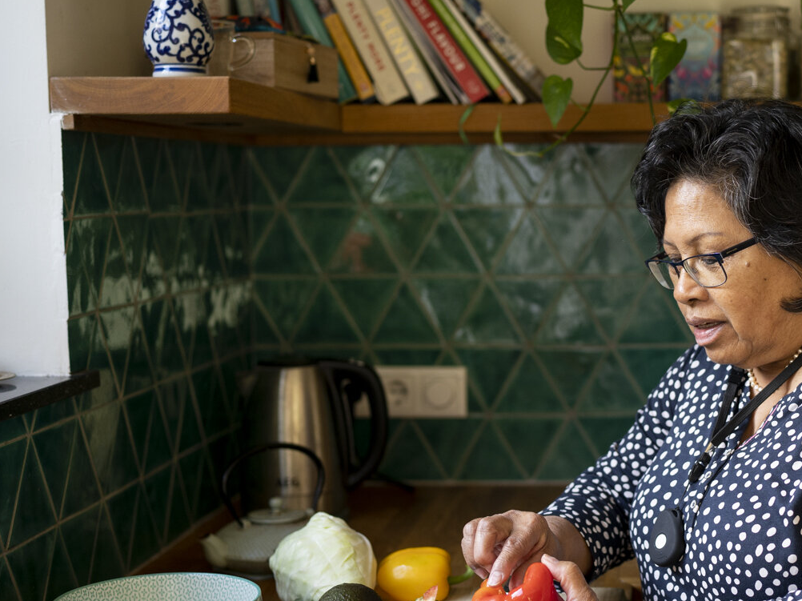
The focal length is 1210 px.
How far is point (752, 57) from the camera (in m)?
2.078
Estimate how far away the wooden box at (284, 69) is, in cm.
176.2
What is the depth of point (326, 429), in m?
2.016
